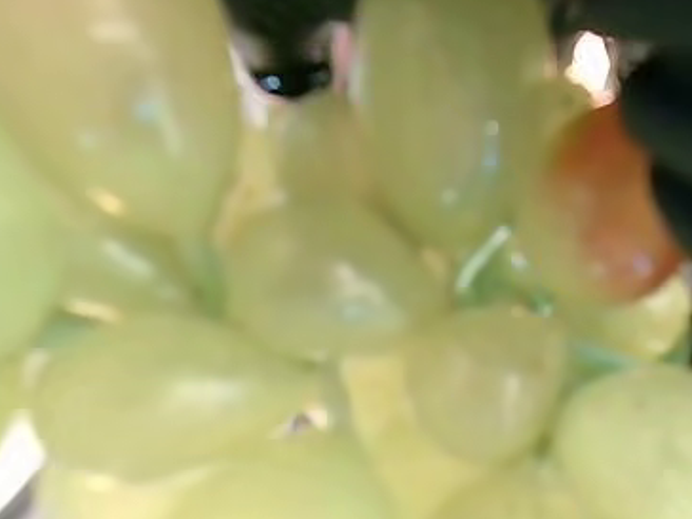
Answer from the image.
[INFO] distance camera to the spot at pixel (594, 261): 6 cm
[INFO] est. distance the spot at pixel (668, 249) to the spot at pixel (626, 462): 2 cm
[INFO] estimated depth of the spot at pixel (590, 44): 6 cm
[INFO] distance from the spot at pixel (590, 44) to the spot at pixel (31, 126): 5 cm
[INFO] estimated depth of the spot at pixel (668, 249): 6 cm
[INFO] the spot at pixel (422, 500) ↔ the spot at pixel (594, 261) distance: 3 cm
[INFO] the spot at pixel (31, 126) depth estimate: 6 cm
